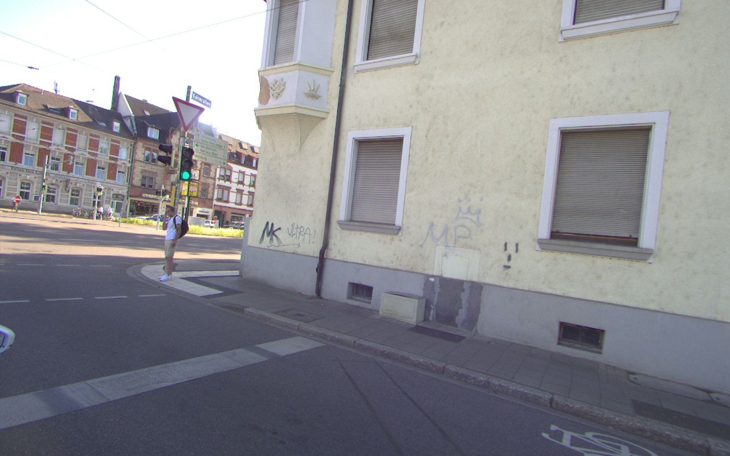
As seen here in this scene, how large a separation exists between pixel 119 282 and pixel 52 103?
2192 inches

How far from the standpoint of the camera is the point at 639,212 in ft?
18.4

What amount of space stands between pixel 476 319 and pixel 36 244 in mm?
14147

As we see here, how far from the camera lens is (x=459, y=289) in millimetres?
6691

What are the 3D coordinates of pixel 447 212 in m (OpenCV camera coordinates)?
(1.51, -0.46, 6.99)

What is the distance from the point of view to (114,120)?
5426 centimetres

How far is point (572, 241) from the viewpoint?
6.01 metres

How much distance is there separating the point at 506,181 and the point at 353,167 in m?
3.25

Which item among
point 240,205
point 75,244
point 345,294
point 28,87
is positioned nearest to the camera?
point 345,294

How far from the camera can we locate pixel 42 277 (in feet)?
23.9

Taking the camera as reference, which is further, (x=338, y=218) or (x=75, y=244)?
(x=75, y=244)

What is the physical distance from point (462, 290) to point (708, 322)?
3.31m

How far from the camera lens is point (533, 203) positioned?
622 centimetres

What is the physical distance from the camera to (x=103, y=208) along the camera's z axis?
2017 inches

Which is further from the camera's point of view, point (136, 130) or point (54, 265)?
point (136, 130)

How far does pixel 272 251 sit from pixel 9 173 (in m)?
51.6

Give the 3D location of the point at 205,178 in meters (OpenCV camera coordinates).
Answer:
(-27.44, -9.85, 64.08)

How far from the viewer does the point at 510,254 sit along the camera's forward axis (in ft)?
20.9

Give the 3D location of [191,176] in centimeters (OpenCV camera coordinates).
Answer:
(-438, -149, 935)

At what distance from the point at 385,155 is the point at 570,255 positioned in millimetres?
3951

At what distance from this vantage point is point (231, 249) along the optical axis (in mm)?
21569

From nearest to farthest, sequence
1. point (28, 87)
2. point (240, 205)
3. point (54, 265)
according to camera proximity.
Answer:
point (54, 265)
point (28, 87)
point (240, 205)
